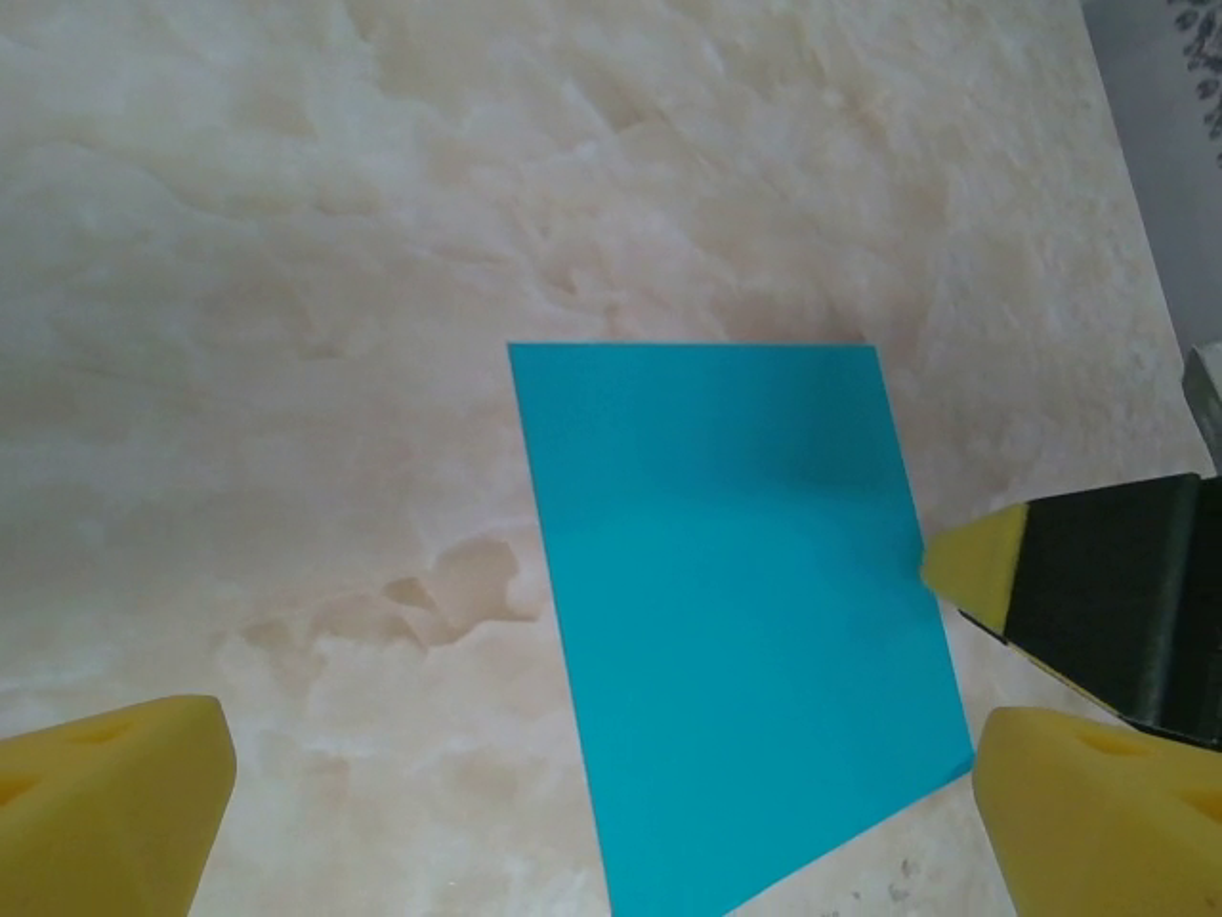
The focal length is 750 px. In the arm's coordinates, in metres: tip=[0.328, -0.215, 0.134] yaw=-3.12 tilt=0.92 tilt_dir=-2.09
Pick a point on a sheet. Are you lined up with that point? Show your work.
Sheet: at (736, 612)
Where the gripper would land, going straight down: (336, 714)
Gap right in the image ≈ 0.135 m
Gap up in the image ≈ 0.034 m
Image right, in the arm's axes = (cos(yaw), sin(yaw)) = (cos(-3.12), sin(-3.12)) = (-1.000, -0.022)
Image up, in the arm's axes = (-sin(yaw), cos(yaw)) = (0.022, -1.000)
Move = gap right × image right + gap up × image up = 0.135 × (-1.000, -0.022) + 0.034 × (0.022, -1.000) = (-0.134, -0.037) m
Goal = tip + move = (0.328, -0.215) + (-0.134, -0.037) = (0.194, -0.252) m
Length of the move = √((-0.134)² + (-0.037)²) = 0.139 m
Lined up (within 0.02 m)? 0.139 ≥ 0.02, so no
